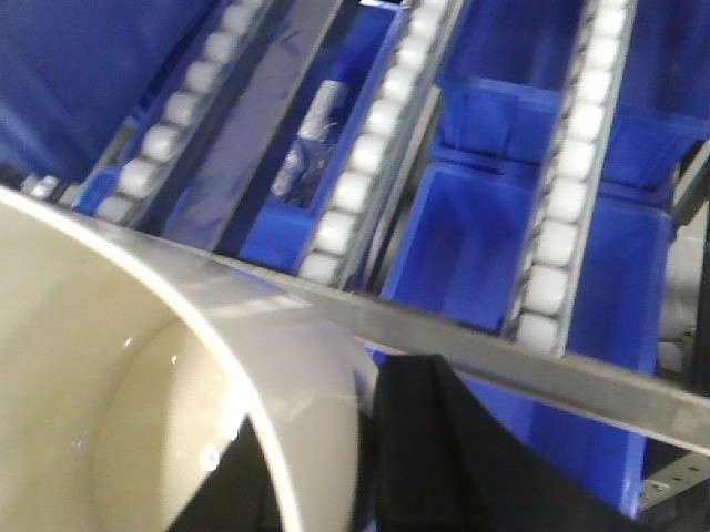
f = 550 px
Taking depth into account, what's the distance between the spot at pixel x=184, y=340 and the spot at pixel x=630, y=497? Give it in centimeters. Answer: Just about 64.6 centimeters.
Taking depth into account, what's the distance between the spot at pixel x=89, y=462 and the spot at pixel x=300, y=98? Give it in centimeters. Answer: Just about 33.9 centimeters.
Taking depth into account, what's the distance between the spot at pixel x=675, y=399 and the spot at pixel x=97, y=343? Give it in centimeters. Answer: Just about 33.2 centimeters.
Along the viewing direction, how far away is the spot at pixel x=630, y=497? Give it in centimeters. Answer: Approximately 63.7 centimeters.
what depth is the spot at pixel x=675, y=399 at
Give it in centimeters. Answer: Approximately 34.1 centimeters.
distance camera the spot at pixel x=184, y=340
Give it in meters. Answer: That's 0.177 meters.
